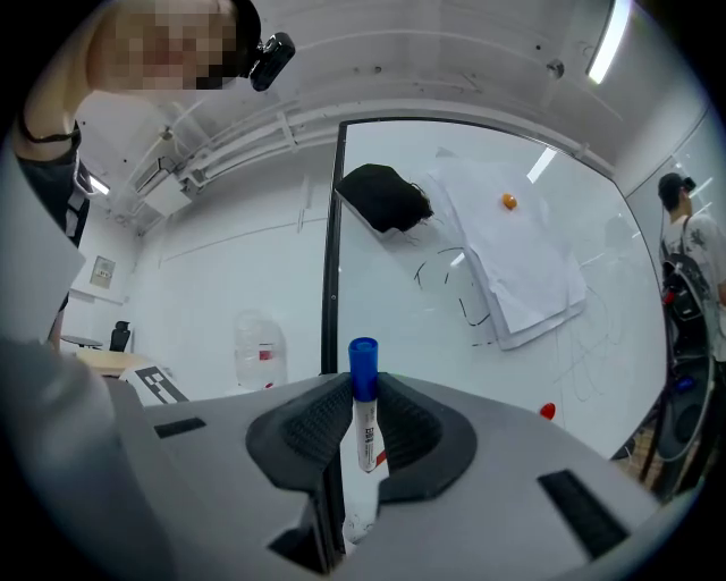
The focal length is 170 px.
[request] Measure how far the point at 511,310 and the blue cap @ 363,369 are from each other. In centimeters, please. Tell me briefly.
[reply] My estimate is 19.1 centimeters.
[request] Where along the depth axis is the blue cap @ 363,369, counting from the camera, in centimeters? Tell me briefly.
[reply] Its depth is about 9.9 centimeters.
[request] depth of the point at 506,227
In centimeters, please. Tell me briefly.
[reply] Its depth is about 21.2 centimeters.
[request] Let me know the depth of the point at 372,409. In centimeters, please. Tell me briefly.
[reply] Approximately 10.4 centimeters.
[request] between the point at 266,150 and the point at 242,234 which is further from camera
Tell me briefly.
[reply] My answer is the point at 242,234.
[request] I want to know how far the point at 305,393 is from the camera. In centimeters, please. Tell me briefly.
[reply] It's about 7.5 centimeters away.
[request] From the camera's point of view, is the point at 511,310 more than 40 centimeters away?
[reply] No.
